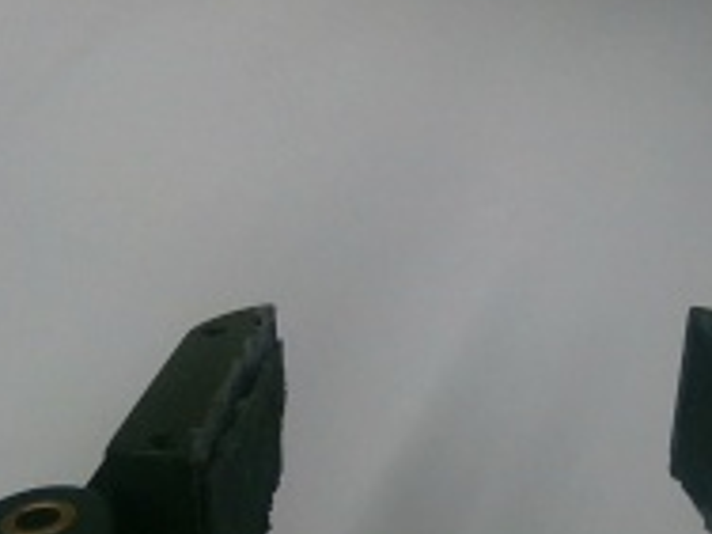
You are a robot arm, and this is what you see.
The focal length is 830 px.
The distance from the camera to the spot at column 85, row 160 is 260 millimetres.
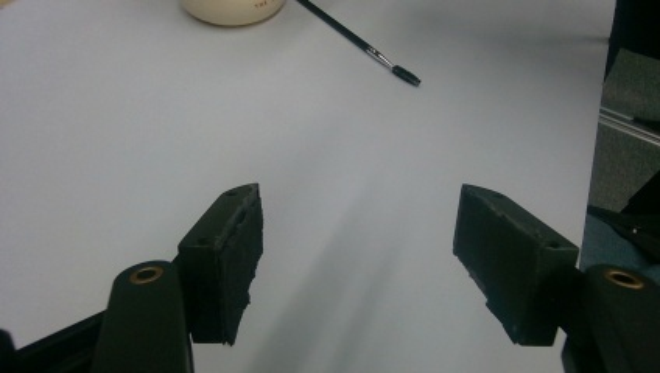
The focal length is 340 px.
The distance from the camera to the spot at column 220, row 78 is 269 millimetres.
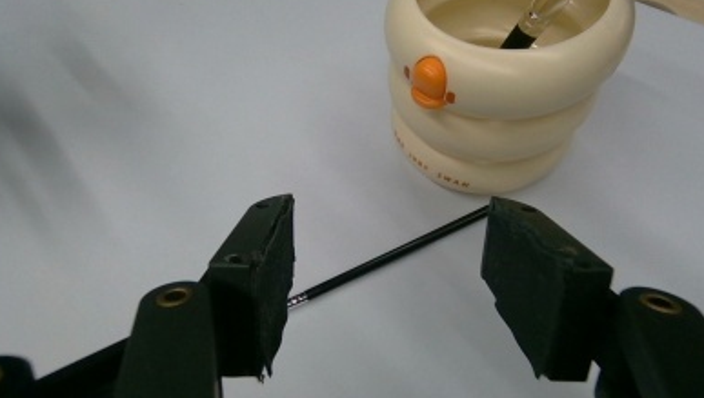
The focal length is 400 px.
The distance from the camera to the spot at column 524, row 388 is 181 millimetres.
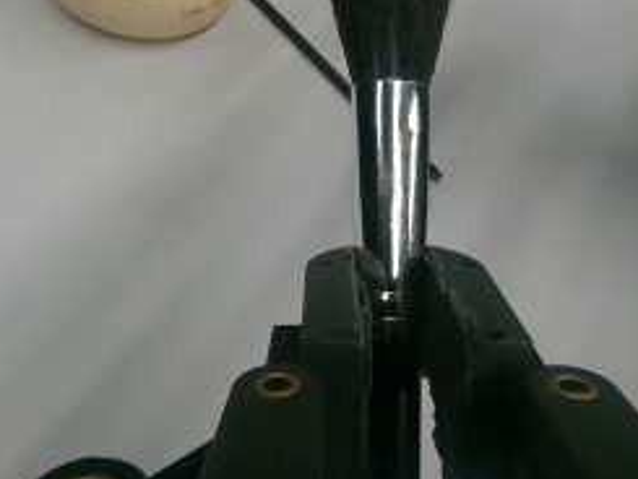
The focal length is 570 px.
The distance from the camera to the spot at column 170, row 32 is 297 millimetres.
